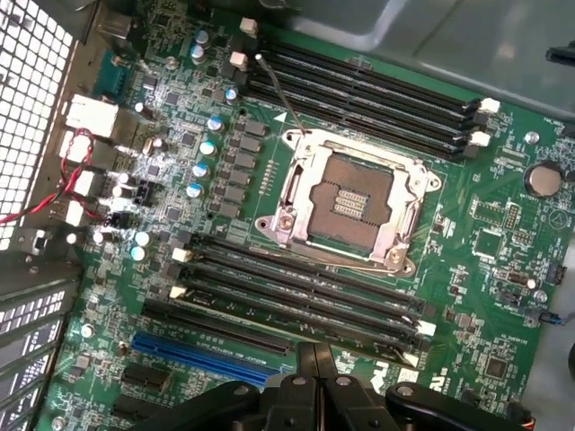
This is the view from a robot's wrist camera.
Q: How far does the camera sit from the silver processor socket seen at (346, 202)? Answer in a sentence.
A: Seen from the camera, the silver processor socket seen at (346, 202) lies at a depth of 8.7 inches.
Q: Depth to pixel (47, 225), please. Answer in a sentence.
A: In this image, the depth of pixel (47, 225) is roughly 7.7 inches.
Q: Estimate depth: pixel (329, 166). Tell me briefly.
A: The depth of pixel (329, 166) is 8.6 inches.
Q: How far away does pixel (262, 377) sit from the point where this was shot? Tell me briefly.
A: Looking through the camera, pixel (262, 377) is about 8.2 inches away.
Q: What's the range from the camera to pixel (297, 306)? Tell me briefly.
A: The distance between the lens and pixel (297, 306) is 8.4 inches.
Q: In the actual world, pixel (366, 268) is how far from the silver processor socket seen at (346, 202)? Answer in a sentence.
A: The distance separating pixel (366, 268) and the silver processor socket seen at (346, 202) is roughly 1.7 inches.
